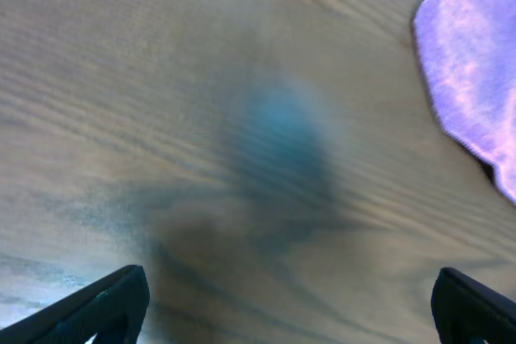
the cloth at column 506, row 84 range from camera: 32.0 centimetres
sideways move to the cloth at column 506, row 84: right 22.9 centimetres
